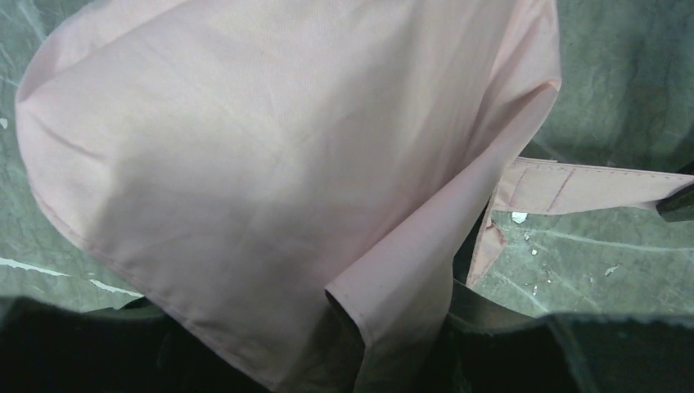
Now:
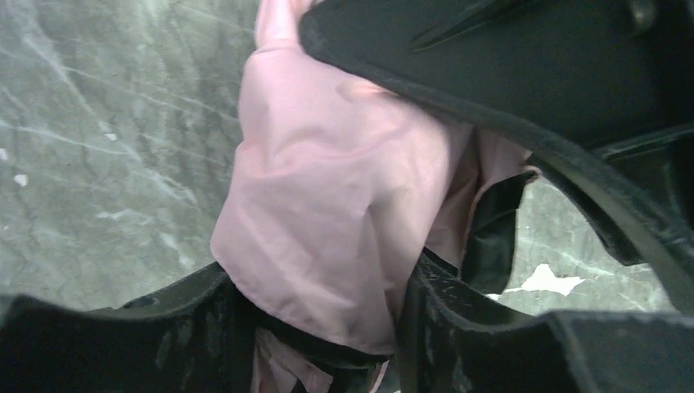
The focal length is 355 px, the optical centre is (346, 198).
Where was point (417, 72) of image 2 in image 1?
moved
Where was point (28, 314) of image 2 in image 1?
on the gripper
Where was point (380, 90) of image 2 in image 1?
moved
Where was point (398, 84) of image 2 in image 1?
moved
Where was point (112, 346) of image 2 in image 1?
on the gripper
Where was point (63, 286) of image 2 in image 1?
[22, 217]
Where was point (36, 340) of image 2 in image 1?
on the gripper
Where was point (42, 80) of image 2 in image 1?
[28, 44]
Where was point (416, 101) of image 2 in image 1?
moved
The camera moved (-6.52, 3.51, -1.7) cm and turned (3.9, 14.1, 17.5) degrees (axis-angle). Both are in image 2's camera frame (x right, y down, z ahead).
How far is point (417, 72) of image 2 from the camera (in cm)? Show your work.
In image 1: it moved, so can't triangulate
Depth ≈ 8.8 cm
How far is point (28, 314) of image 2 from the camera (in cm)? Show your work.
In image 1: it moves with the camera, so can't triangulate
Depth ≈ 3.4 cm
